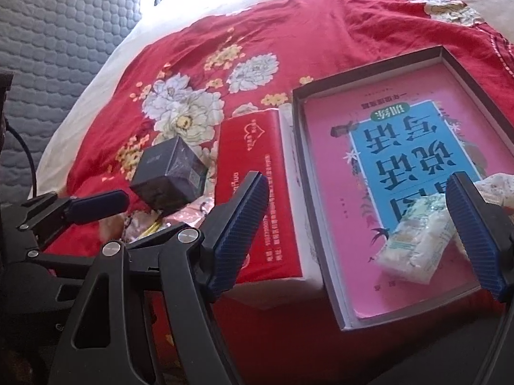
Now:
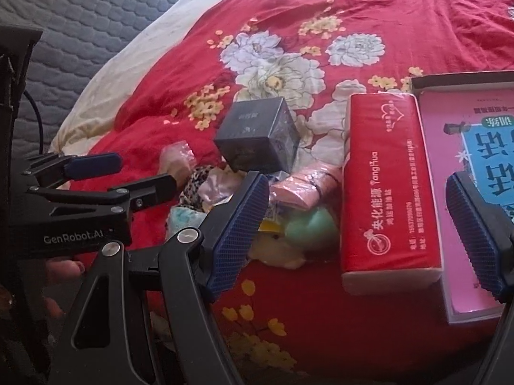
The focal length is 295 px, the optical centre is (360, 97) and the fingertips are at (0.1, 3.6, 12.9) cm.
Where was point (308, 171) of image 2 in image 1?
[203, 199]
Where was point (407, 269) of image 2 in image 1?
[267, 281]
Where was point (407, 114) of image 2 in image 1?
[267, 130]
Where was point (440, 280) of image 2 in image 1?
[325, 287]
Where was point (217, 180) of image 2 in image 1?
[139, 223]
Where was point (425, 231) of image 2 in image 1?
[281, 242]
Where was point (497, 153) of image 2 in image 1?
[388, 146]
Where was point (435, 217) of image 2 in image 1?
[301, 227]
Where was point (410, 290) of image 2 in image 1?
[308, 299]
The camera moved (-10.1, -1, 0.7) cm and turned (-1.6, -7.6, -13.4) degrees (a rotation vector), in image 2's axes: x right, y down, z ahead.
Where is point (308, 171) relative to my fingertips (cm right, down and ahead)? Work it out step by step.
Match in image 1: (203, 199)
Lens distortion: too large to triangulate
Estimated depth ≈ 28.6 cm
Right of the camera ≈ -5.1 cm
Down from the camera ≈ 7.4 cm
From the fingertips = (right, down, depth) − fingertips = (-5.1, 7.4, 28.6) − (0.1, 3.6, 12.9) = (-5.2, 3.8, 15.7) cm
If I closed now, would that point be between the fingertips? no
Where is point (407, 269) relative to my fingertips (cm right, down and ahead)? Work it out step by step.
Match in image 1: (267, 281)
Lens distortion: too large to triangulate
Estimated depth ≈ 17.3 cm
Right of the camera ≈ 3.2 cm
Down from the camera ≈ 11.6 cm
From the fingertips = (right, down, depth) − fingertips = (3.2, 11.6, 17.3) − (0.1, 3.6, 12.9) = (3.1, 8.0, 4.4) cm
If I closed now, would that point be between the fingertips? no
